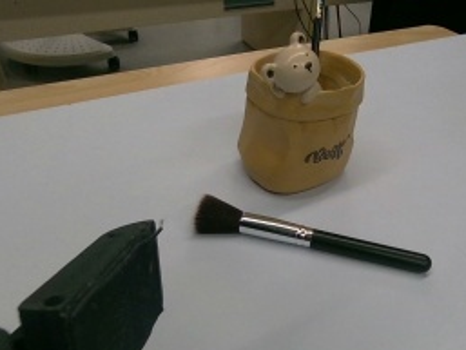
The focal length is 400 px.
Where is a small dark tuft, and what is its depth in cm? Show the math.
Pixel: (218, 216)
Edges: (198, 212), (238, 225)
Size in pixels = √((238 - 198)² + (225 - 212)²) = 42 px
Actual size ≈ 2.6 cm
Distance = focal length · actual size / size in pixels = 400 · 2.6 / 42 = 24.8 cm
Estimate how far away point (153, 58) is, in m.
1.872
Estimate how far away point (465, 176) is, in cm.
31.8
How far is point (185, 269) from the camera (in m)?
0.230
